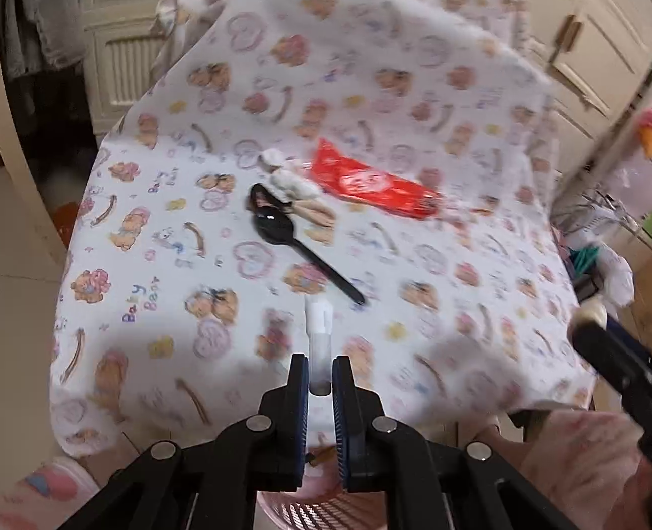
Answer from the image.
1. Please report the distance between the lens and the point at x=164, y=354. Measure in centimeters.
17.2 centimeters
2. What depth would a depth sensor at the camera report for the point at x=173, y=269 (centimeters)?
20.9 centimeters
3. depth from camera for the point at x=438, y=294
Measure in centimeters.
26.4 centimeters
